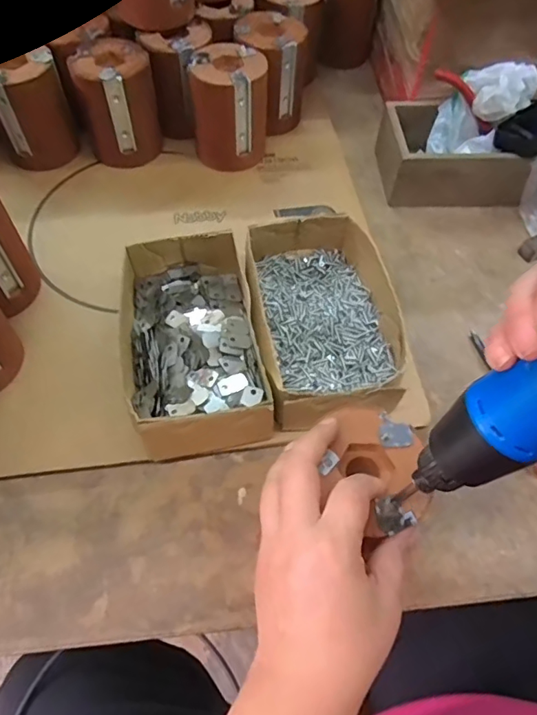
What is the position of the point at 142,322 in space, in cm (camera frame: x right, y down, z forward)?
(-10.8, -3.1, 43.4)

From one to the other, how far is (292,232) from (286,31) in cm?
24.9

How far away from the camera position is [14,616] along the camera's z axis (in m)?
0.332

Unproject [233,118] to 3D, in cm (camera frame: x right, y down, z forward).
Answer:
(-3.5, -24.4, 51.2)

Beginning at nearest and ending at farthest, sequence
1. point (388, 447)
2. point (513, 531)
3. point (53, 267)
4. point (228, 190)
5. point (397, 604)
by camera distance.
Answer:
point (397, 604) → point (388, 447) → point (513, 531) → point (53, 267) → point (228, 190)

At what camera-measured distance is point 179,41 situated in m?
0.518

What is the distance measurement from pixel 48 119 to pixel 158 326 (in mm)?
271

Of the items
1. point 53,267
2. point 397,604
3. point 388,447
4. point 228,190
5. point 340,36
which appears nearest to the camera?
point 397,604

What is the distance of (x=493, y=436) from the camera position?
19.3 cm

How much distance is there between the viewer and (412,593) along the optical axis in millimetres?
349

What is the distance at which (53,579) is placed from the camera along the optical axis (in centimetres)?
34.6

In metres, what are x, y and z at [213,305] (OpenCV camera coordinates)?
(-0.048, -0.046, 0.445)

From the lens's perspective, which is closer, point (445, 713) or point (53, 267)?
point (445, 713)

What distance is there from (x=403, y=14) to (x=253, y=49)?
184mm

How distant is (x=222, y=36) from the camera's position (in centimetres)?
53.5

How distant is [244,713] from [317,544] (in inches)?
3.11

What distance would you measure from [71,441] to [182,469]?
90mm

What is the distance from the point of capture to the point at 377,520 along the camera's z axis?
27.7 centimetres

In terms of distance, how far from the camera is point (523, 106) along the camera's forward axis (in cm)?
53.5

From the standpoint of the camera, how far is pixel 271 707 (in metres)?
0.216

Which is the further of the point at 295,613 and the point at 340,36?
the point at 340,36

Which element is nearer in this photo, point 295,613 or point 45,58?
point 295,613

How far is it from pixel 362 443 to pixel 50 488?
23.6 cm
